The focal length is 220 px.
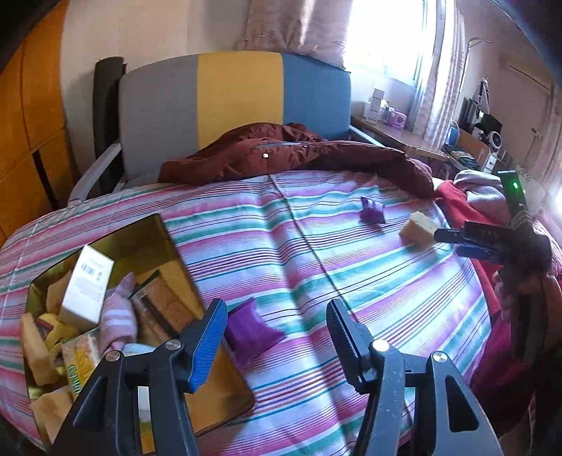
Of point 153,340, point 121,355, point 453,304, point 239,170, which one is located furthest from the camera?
point 239,170

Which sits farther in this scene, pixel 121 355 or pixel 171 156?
pixel 171 156

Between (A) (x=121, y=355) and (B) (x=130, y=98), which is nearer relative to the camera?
(A) (x=121, y=355)

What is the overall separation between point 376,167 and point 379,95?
83.0cm

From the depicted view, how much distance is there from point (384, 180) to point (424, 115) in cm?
131.4

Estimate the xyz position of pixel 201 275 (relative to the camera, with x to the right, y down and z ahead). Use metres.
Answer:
(-0.100, 0.041, 0.273)

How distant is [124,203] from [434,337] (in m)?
0.602

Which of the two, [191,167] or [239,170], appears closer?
[191,167]

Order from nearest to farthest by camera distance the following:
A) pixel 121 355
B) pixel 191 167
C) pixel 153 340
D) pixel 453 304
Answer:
pixel 121 355 → pixel 153 340 → pixel 453 304 → pixel 191 167

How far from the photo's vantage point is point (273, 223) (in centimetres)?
36.4

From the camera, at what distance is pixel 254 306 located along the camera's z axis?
22.9 cm

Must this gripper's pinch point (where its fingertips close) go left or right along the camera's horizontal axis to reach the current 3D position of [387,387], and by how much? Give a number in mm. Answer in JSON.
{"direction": "right", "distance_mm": 34}

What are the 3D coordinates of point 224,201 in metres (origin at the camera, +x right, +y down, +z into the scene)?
(-0.095, -0.079, 0.388)

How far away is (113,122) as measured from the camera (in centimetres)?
68.4

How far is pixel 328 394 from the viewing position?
0.181 m

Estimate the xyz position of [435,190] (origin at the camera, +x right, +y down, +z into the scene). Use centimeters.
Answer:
(46.5, -15.6, 49.5)

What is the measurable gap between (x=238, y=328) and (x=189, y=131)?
890mm

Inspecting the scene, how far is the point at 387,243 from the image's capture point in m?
0.352

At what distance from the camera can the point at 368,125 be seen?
1.053m

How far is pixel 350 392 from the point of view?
0.180m

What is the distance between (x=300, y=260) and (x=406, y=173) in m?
0.419

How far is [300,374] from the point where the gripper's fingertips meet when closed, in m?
0.122

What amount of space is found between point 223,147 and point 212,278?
0.370 meters

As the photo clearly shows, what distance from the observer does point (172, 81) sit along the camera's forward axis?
2.123 feet

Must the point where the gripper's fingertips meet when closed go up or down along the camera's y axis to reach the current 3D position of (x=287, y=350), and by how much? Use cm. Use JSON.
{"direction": "down", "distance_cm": 8.0}

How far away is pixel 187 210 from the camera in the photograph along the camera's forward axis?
0.360m

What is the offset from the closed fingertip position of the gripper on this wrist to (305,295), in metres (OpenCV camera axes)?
(0.037, 0.030, 0.135)
